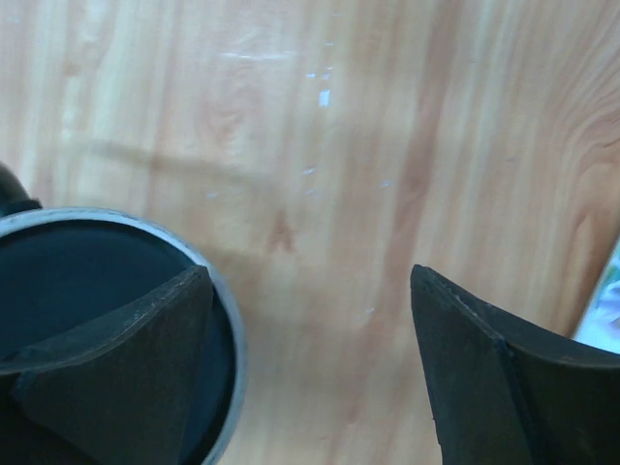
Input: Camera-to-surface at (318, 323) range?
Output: 231 mm
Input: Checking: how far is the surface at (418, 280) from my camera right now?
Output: 137 mm
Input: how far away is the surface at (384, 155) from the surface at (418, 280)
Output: 97 mm
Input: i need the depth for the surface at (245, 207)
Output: 226 mm
